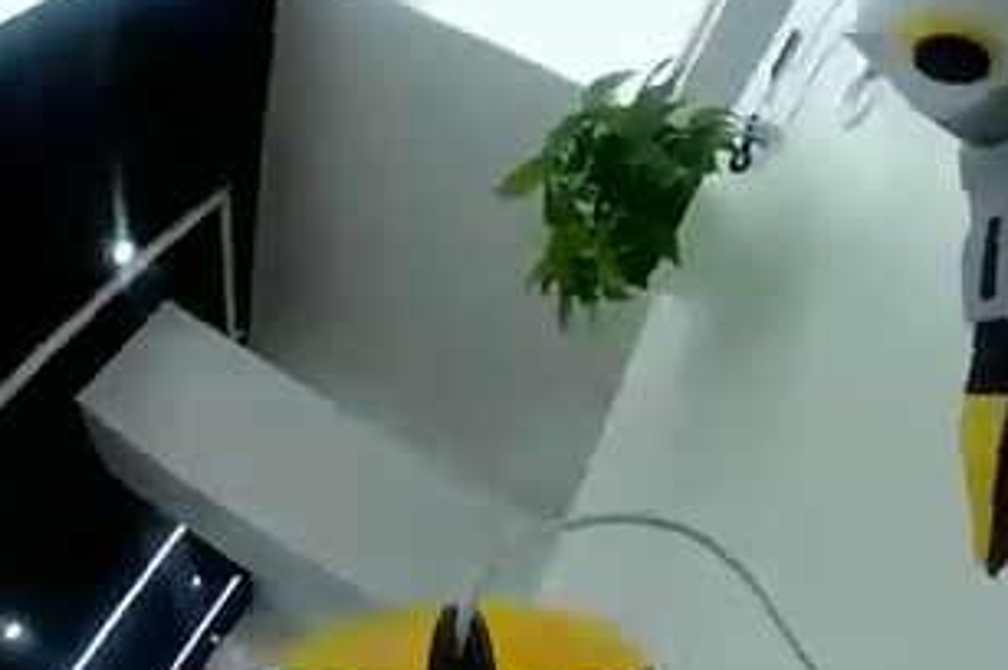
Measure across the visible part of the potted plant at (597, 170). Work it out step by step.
True span: about 23.5 cm
Edge pixels: (553, 130), (678, 246)
Span in pixels = sqrt((678 - 553)^2 + (246 - 130)^2) = 171 px
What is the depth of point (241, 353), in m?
3.048
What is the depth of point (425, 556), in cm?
268.2
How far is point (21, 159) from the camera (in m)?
2.189
